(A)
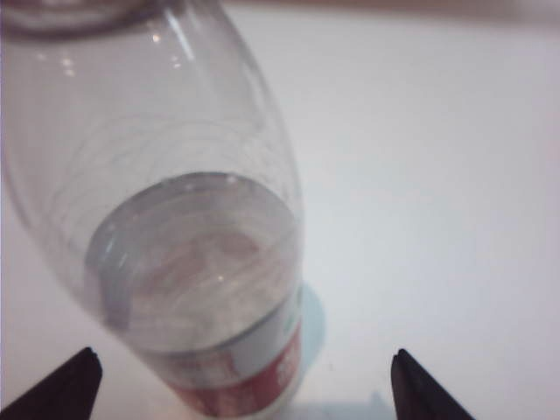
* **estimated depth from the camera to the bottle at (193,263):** 0.27 metres
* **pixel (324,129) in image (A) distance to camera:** 0.34 metres
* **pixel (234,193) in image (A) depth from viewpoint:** 0.30 metres
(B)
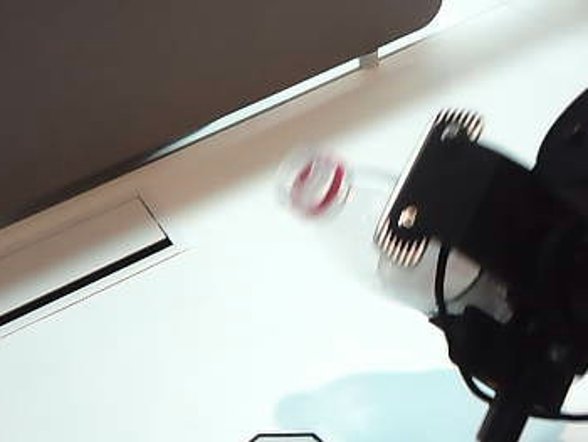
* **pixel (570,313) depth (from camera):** 0.34 metres
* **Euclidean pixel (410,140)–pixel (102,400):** 0.41 metres
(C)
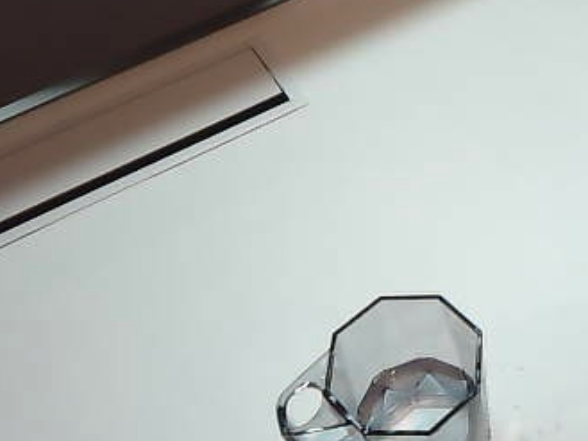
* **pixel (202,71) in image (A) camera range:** 0.40 metres
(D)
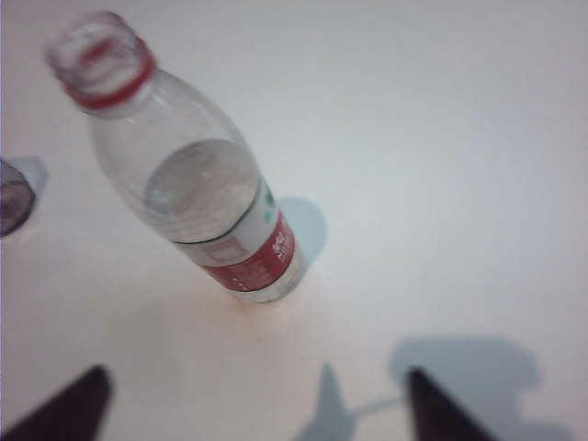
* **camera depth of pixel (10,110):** 0.49 metres
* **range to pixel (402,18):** 0.43 metres
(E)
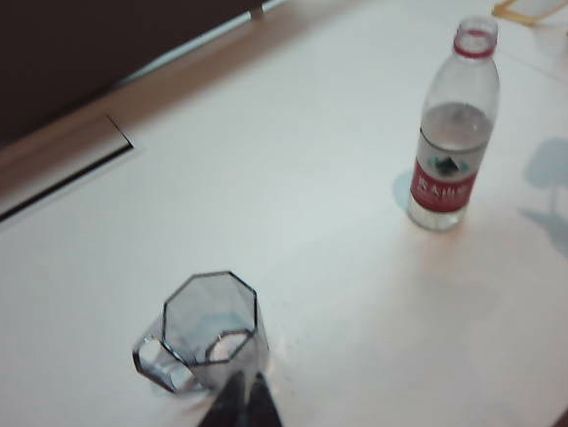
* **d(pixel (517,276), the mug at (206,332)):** 0.33 metres
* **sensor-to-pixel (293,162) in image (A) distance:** 0.32 metres
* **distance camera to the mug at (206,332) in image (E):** 0.45 metres
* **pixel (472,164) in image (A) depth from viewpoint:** 0.31 metres
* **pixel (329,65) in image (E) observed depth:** 0.71 metres
